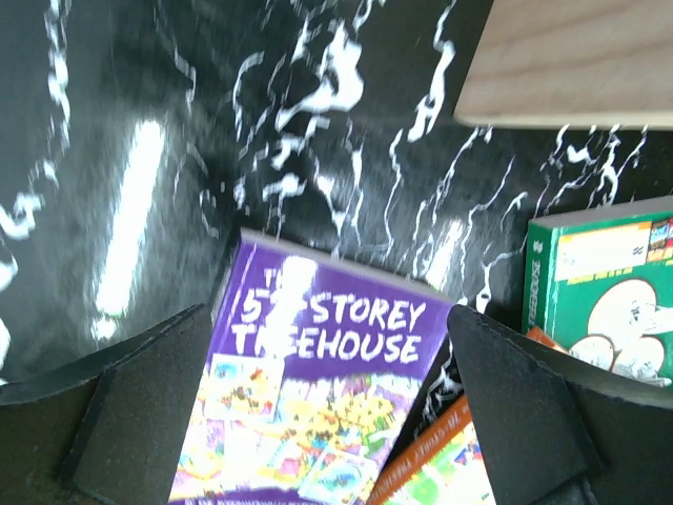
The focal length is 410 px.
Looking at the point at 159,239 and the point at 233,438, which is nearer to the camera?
the point at 159,239

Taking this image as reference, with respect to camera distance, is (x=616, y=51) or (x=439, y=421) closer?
(x=616, y=51)

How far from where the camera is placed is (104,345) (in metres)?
0.22

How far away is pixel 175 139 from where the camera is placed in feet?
0.66

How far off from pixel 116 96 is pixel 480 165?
0.20 meters

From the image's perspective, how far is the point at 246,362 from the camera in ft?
0.73

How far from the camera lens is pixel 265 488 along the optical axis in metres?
0.25

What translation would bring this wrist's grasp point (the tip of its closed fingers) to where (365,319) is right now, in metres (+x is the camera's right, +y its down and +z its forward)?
(0.017, 0.016, 0.083)

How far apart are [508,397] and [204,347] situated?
97mm

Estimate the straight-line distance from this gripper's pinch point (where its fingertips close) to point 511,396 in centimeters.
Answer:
6.9

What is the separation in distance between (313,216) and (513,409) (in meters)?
0.16

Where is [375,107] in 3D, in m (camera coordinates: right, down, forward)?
(0.020, -0.080, 0.220)

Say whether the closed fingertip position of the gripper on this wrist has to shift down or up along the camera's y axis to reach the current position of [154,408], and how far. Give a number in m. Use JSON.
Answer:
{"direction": "down", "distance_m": 0.018}

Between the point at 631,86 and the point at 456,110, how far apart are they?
102 millimetres

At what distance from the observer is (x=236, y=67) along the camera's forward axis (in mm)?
198

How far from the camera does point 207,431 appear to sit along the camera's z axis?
23.1cm

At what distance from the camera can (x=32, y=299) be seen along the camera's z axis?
0.21m

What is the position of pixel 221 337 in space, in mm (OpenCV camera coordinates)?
(-62, 43, 216)

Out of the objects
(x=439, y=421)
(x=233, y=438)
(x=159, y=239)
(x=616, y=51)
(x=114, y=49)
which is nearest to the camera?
(x=616, y=51)

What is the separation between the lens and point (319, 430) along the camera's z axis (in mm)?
248

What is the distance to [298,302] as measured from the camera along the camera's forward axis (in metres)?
0.22

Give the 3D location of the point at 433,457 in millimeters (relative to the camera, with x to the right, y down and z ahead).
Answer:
(62, 130, 264)

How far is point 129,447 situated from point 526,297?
0.26m

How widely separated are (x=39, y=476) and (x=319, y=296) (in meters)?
0.16

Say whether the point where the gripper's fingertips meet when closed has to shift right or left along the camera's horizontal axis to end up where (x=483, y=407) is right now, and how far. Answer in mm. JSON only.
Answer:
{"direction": "right", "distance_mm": 43}

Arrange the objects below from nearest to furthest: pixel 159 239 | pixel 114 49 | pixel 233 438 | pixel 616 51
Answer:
pixel 616 51 → pixel 114 49 → pixel 159 239 → pixel 233 438
